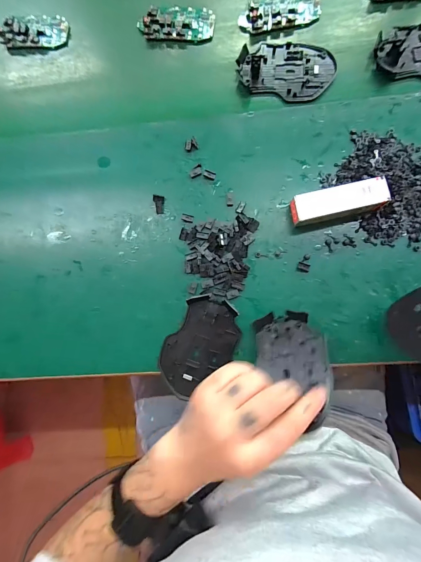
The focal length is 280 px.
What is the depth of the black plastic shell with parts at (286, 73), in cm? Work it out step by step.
Edge pixels: (236, 73), (336, 73)
True size: about 12.1 cm
Size in the image = 336 - 236 = 100 px
Depth = focal length * true size / size in the image = 280 * 12.1 / 100 = 33.9 cm
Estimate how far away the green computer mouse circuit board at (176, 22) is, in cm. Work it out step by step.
Edge pixels: (137, 22), (215, 26)
True size: about 9.9 cm
Size in the image = sqrt((215 - 137)^2 + (26 - 22)^2) = 78 px
Depth = focal length * true size / size in the image = 280 * 9.9 / 78 = 35.5 cm
